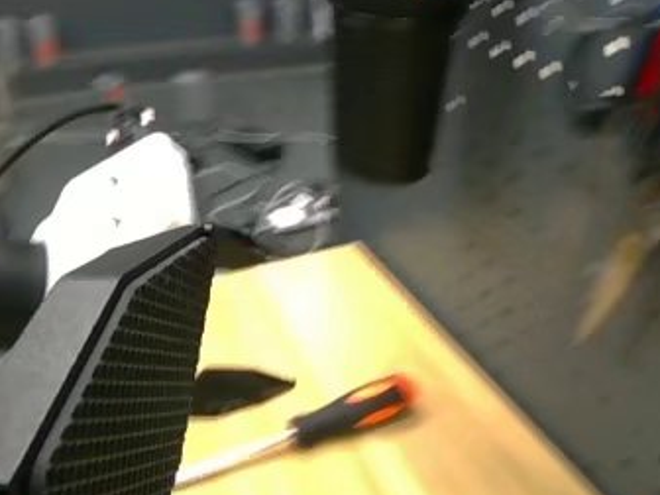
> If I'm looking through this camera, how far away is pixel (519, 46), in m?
0.402 m.
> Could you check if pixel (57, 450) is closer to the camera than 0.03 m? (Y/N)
N.
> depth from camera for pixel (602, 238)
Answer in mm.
375 mm.
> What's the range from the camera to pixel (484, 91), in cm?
45.2 cm.
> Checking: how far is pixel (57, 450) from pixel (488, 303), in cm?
47.2 cm.
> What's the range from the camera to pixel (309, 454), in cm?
49.8 cm.
